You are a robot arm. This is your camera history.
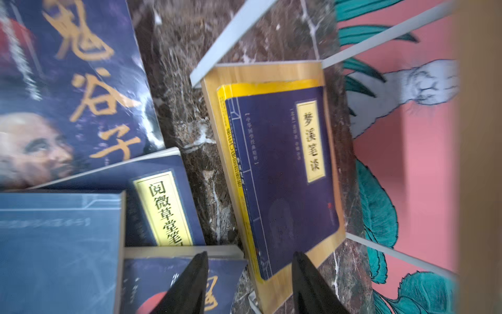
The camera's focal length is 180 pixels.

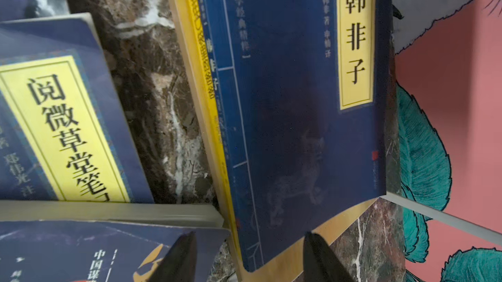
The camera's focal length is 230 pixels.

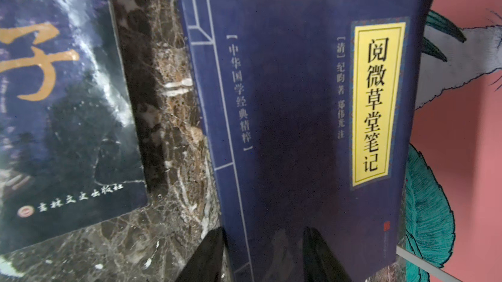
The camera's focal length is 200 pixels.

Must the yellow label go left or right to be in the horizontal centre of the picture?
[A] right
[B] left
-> [B] left
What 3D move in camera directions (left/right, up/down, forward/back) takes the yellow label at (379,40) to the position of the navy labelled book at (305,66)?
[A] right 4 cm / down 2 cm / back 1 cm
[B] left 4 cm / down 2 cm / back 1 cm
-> [B] left 4 cm / down 2 cm / back 1 cm
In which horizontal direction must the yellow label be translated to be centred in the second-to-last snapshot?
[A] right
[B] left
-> [A] right
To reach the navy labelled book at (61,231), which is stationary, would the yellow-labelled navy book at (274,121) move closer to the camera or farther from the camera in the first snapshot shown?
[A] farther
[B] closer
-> [B] closer
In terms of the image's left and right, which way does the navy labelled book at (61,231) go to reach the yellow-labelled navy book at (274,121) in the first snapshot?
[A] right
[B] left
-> [A] right
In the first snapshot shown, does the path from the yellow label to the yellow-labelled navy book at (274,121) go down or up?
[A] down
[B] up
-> [B] up
